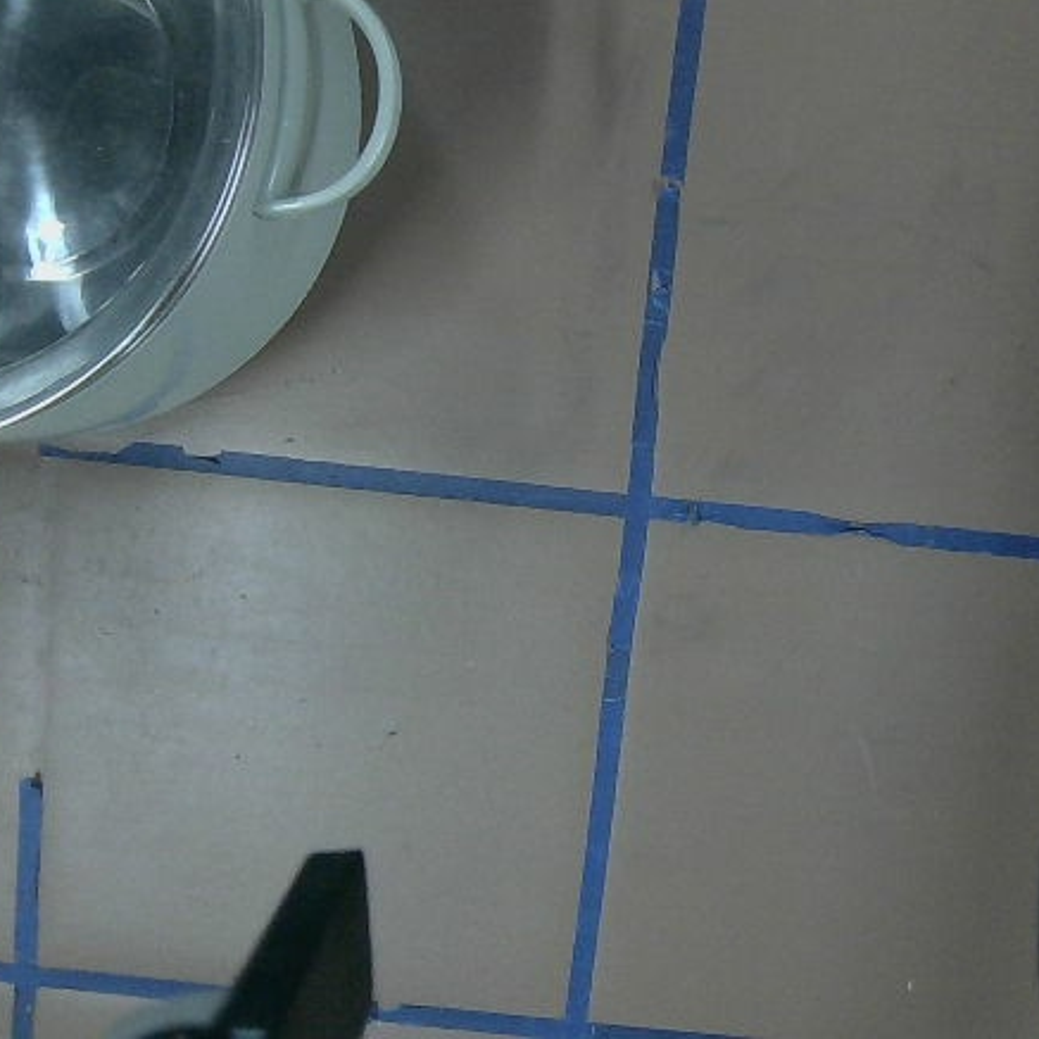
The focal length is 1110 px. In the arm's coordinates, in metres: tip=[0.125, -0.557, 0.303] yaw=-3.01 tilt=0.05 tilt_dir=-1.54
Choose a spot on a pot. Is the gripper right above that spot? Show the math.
Pot: at (112, 153)
Going straight down, the gripper lands at: (643, 564)
Offset right in the image ≈ -0.190 m
Offset up in the image ≈ 0.160 m
Image right, in the arm's axes = (cos(yaw), sin(yaw)) = (cos(-3.01), sin(-3.01)) = (-0.991, -0.131)
Image up, in the arm's axes = (-sin(yaw), cos(yaw)) = (0.131, -0.991)
Move = offset right × image right + offset up × image up = -0.190 × (-0.991, -0.131) + 0.160 × (0.131, -0.991) = (0.209, -0.134) m
Target = tip + move = (0.125, -0.557) + (0.209, -0.134) = (0.334, -0.691) m
Length of the move = √(0.209² + (-0.134)²) = 0.248 m
Lined up (within 0.02 m)? 0.248 ≥ 0.02, so no
